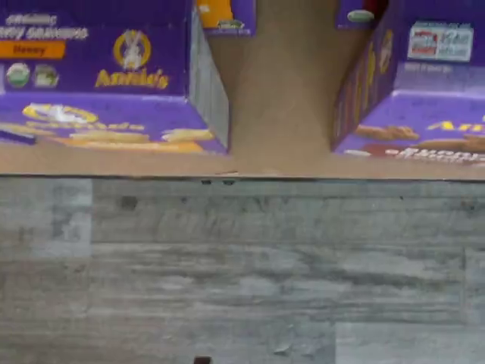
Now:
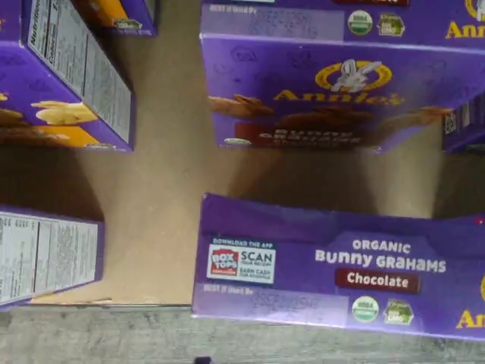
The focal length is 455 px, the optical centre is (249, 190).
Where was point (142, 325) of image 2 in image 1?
[254, 209]
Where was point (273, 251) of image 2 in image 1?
[471, 31]
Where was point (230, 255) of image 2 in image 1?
[430, 36]
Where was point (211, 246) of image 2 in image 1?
[412, 28]
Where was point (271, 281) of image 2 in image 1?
[467, 59]
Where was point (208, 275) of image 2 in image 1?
[409, 55]
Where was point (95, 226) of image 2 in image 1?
[226, 100]
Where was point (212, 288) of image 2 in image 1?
[413, 67]
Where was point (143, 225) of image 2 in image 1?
[264, 105]
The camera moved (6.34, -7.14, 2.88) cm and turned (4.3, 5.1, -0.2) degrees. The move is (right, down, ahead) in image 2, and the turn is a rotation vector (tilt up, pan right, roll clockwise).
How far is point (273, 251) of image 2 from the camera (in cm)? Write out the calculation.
Same point in image 1: (471, 31)
Lens distortion: small
With the camera's turn undone = (471, 31) rotated by (-4.3, -5.1, 0.2) degrees = (419, 74)
Shift in y = 74 - 251 = -177 px
Pixels from centre = 74 - 190 = -116 px
Depth = (focal length * move down - pixels from centre * move ahead) / shift = (455 * (-7.14) - (-116) * 2.88) / (-177) = (-3248.7 - (-334.08)) / (-177) = -2914.62 / (-177) = 16.5 cm
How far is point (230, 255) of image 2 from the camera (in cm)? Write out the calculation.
Same point in image 1: (430, 36)
Lens distortion: small
With the camera's turn undone = (430, 36) rotated by (-4.3, -5.1, 0.2) degrees = (382, 78)
Shift in y = 78 - 255 = -177 px
Pixels from centre = 78 - 190 = -112 px
Depth = (focal length * move down - pixels from centre * move ahead) / shift = (455 * (-7.14) - (-112) * 2.88) / (-177) = (-3248.7 - (-322.56)) / (-177) = -2926.14 / (-177) = 16.5 cm
